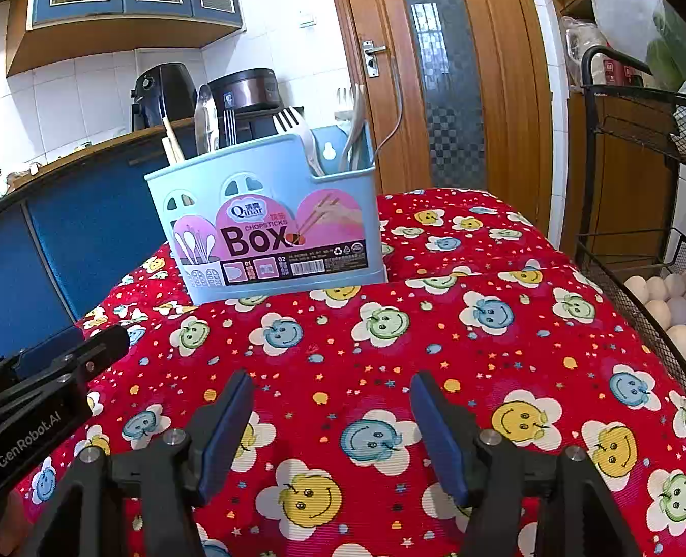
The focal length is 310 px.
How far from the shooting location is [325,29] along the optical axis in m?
1.080

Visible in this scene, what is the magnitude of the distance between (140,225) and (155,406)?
2.137 ft

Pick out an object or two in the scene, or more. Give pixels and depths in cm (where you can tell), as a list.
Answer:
- red smiley-flower cloth [431,340]: 18.6 cm
- light blue utensil box [269,234]: 23.1 cm
- black wire rack [660,259]

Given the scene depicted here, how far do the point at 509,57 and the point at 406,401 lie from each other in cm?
139.9

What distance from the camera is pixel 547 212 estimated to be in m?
1.172

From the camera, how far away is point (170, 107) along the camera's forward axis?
83.5 centimetres

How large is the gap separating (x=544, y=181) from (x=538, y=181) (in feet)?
0.088

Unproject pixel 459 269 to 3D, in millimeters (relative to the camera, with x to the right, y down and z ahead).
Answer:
(104, -9, 264)

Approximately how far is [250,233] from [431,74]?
49.78 inches

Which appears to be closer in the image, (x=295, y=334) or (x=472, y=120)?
(x=295, y=334)

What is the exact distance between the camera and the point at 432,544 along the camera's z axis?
8.3 cm

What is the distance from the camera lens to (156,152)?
66.7 cm

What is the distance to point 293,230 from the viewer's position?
0.755ft

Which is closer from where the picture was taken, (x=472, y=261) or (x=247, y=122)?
(x=472, y=261)

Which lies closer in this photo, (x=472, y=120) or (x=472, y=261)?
(x=472, y=261)

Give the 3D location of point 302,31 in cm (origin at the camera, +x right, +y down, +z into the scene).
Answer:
(-17.1, -115.5, 110.9)

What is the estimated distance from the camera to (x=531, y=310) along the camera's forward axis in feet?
0.623

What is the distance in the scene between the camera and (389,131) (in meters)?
1.266
